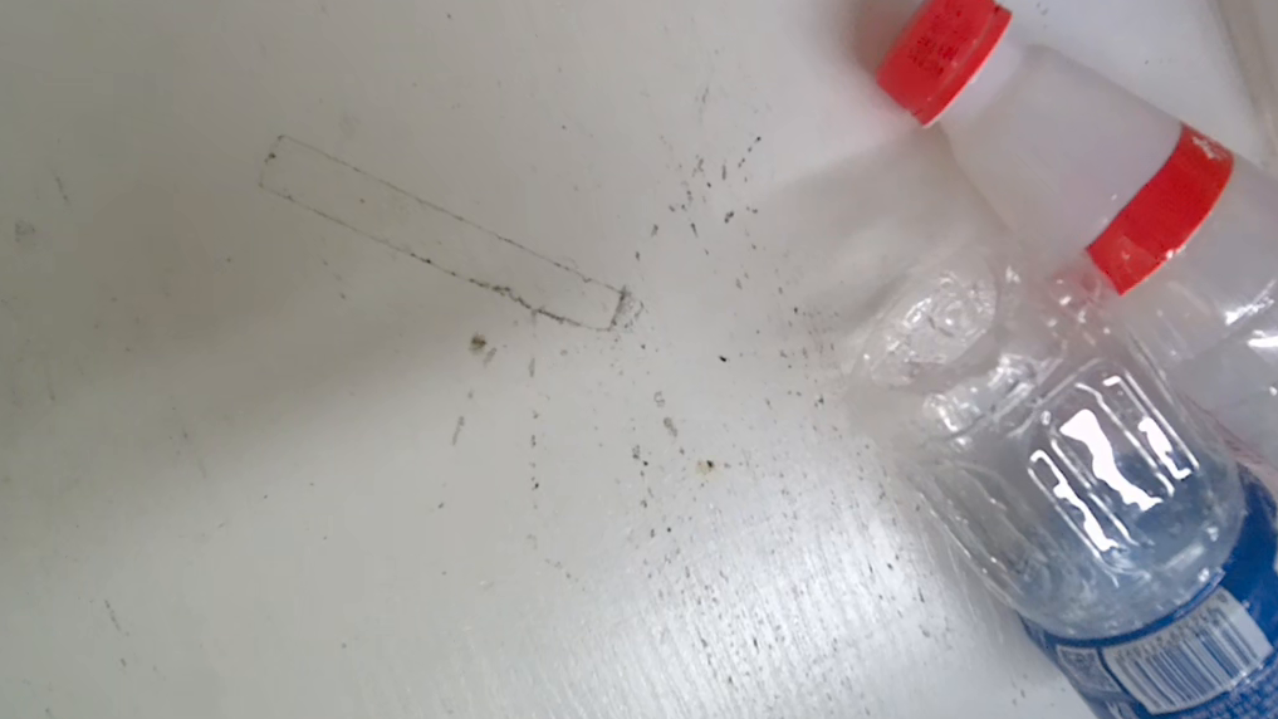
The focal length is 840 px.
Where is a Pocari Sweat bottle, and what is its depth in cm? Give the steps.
Location: (1144, 561)
Edge pixels: (1028, 630), (1235, 468)
Apparent size = √((1235 - 1028)² + (630 - 468)²) = 263 px
Physical size ≈ 5.5 cm
Distance from the camera = focal length × physical size / apparent size = 840 × 5.5 / 263 = 17.6 cm
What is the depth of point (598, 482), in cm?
20.5
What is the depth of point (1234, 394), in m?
0.194
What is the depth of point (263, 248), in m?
0.186
